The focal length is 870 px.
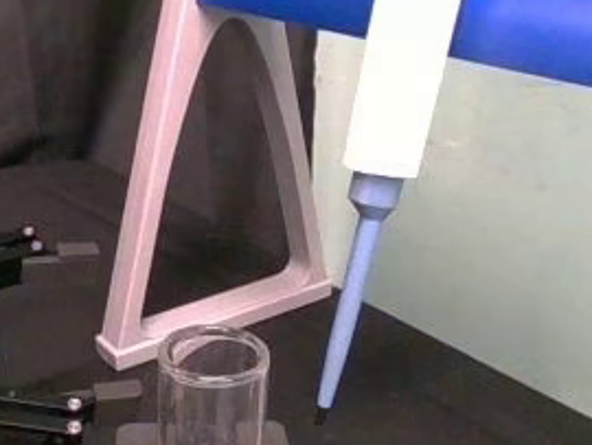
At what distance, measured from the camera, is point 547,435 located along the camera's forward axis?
0.476m

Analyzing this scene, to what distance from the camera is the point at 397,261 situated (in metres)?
0.961

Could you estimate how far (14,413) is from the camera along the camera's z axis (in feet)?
1.007

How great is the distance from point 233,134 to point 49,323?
43.7 centimetres

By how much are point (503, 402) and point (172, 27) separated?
0.269 metres

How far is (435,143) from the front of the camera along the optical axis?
0.876m

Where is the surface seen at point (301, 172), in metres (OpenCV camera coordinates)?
(0.002, -0.032, 0.547)

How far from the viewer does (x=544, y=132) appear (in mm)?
790

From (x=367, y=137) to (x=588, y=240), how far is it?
0.521 metres

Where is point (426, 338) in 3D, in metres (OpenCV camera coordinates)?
(0.076, 0.070, 0.547)

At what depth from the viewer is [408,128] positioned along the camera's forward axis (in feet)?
1.056

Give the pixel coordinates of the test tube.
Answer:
(213,421)

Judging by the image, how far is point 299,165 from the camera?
542 millimetres

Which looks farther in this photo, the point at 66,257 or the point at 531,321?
the point at 531,321

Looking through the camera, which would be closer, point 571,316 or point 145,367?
point 145,367

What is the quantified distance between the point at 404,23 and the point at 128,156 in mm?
575

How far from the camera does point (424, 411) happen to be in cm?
48.5

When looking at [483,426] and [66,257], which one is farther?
[483,426]
